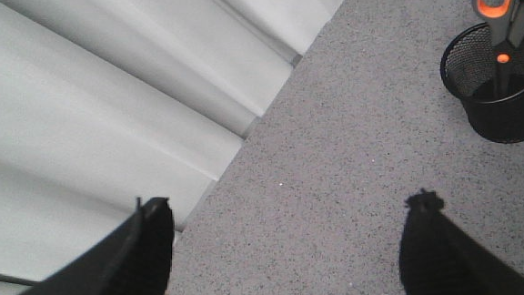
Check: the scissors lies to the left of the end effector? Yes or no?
no
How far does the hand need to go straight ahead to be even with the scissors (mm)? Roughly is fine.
294
